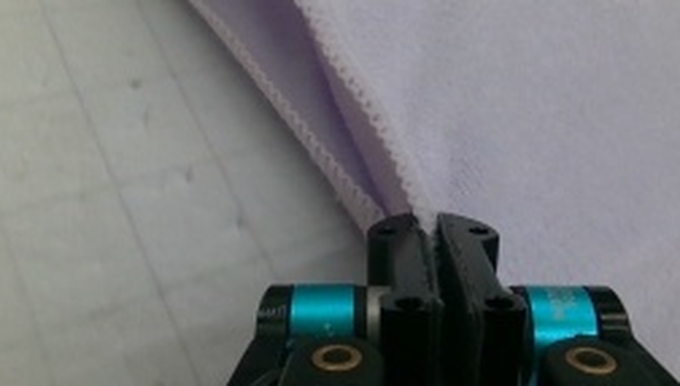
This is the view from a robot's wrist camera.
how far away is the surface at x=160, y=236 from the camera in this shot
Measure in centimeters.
About 11.0 centimeters from the camera.
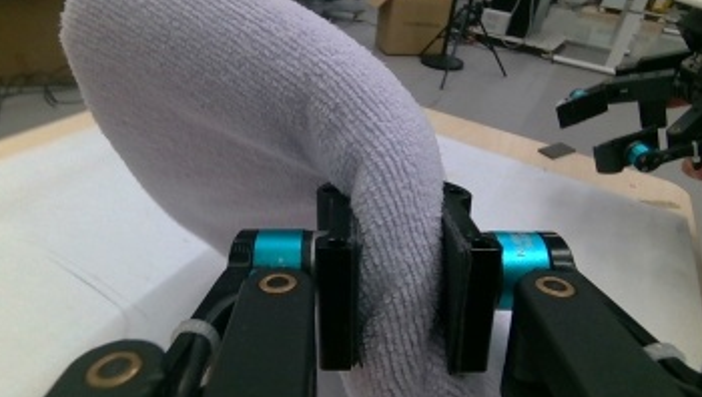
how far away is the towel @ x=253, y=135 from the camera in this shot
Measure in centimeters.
About 10.0 centimeters from the camera.
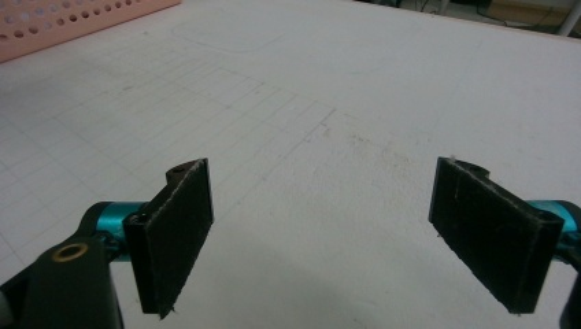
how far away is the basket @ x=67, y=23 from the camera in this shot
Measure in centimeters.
About 36.8 centimeters from the camera.
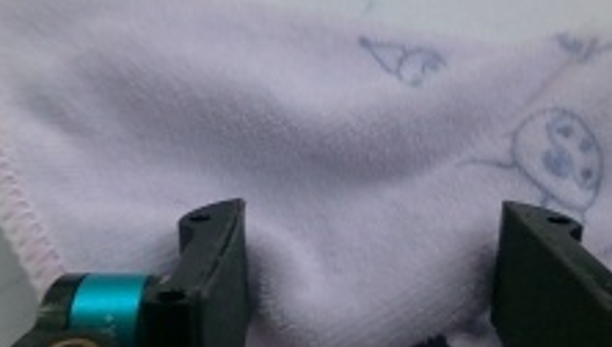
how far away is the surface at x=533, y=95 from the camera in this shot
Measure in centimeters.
About 13.2 centimeters from the camera.
